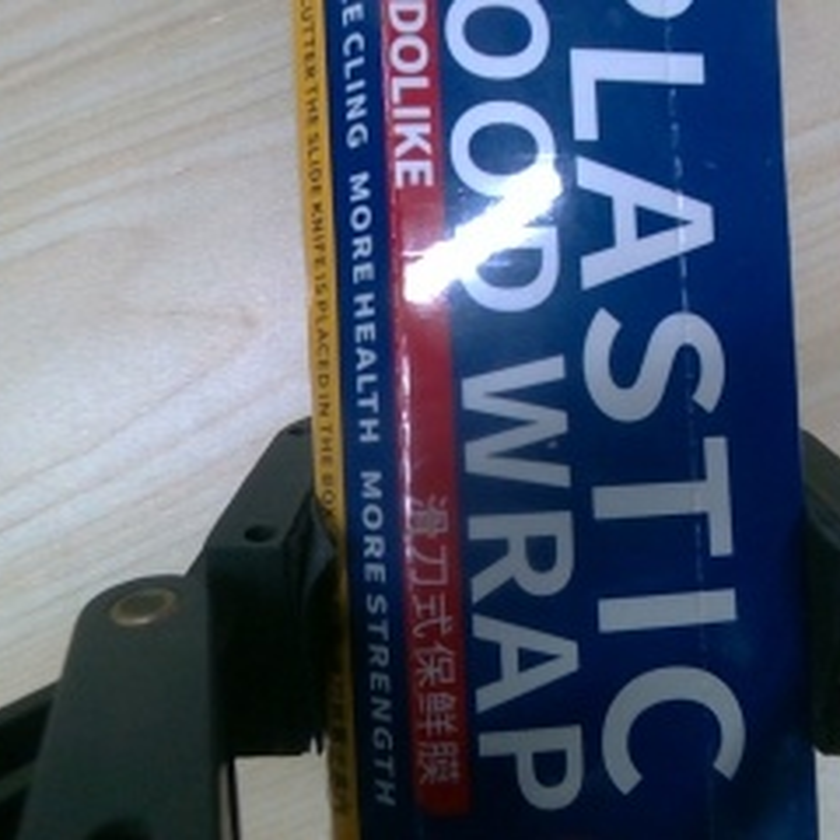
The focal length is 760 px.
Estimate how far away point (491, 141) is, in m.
0.075
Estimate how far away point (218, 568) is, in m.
0.070
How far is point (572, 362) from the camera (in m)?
0.074
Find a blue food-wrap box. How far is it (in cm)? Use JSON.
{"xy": [544, 159], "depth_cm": 7.5}
